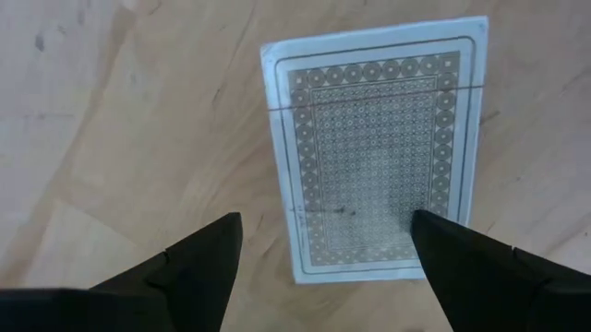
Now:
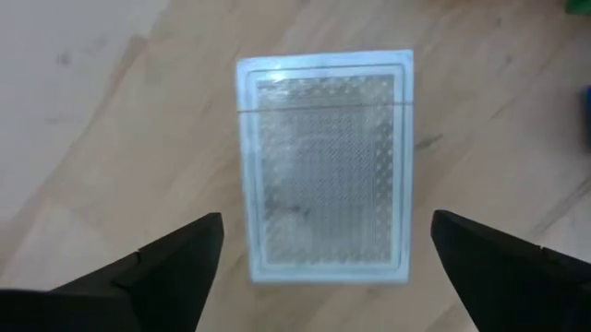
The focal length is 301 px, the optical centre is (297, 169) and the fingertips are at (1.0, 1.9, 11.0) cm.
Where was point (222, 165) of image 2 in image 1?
[239, 162]
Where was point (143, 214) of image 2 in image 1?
[160, 214]
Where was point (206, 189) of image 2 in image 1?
[224, 187]
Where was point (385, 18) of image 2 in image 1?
out of view
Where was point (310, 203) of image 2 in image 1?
[356, 205]
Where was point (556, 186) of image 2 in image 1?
out of view
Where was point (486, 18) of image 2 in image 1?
out of view
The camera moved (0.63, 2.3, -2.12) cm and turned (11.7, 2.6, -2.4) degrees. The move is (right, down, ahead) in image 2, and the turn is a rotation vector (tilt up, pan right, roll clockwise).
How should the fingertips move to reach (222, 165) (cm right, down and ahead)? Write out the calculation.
In image 1: (239, 162)
Lens distortion: small
Corrected for the turn = (239, 162) rotated by (-11.7, -2.6, 2.4) degrees = (223, 221)
Parallax in y = 221 - 165 = 56 px
Pixels from centre = 221 - 169 = 52 px
Depth = (focal length * move down - pixels from centre * move ahead) / parallax = (301 * 2.3 - 52 * (-2.12)) / 56 = (692.3 - (-110.24)) / 56 = 802.54 / 56 = 14.3 cm
Right of the camera = (x - centre x) * depth / focal length = (222 - 297) * 14.3 / 301 = -3.6 cm
Down from the camera = (y - centre y) * depth / focal length = (165 - 169) * 14.3 / 301 = -0.2 cm
From the fingertips = (right, down, depth) - fingertips = (-3.6, -0.2, 14.3) - (1.0, 1.9, 11.0) = (-4.6, -2.1, 3.3) cm
Would the fingertips close on that exact spot? no
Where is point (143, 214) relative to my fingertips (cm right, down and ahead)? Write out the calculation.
In image 1: (160, 214)
Lens distortion: small
Corrected for the turn = (160, 214) rotated by (-11.7, -2.6, 2.4) degrees = (132, 275)
Parallax in y = 275 - 214 = 61 px
Pixels from centre = 275 - 169 = 106 px
Depth = (focal length * move down - pixels from centre * move ahead) / parallax = (301 * 2.3 - 106 * (-2.12)) / 61 = (692.3 - (-224.72)) / 61 = 917.02 / 61 = 15.0 cm
Right of the camera = (x - centre x) * depth / focal length = (143 - 297) * 15.0 / 301 = -7.7 cm
Down from the camera = (y - centre y) * depth / focal length = (214 - 169) * 15.0 / 301 = 2.2 cm
From the fingertips = (right, down, depth) - fingertips = (-7.7, 2.2, 15.0) - (1.0, 1.9, 11.0) = (-8.7, 0.3, 4.0) cm
Would the fingertips close on that exact spot? no
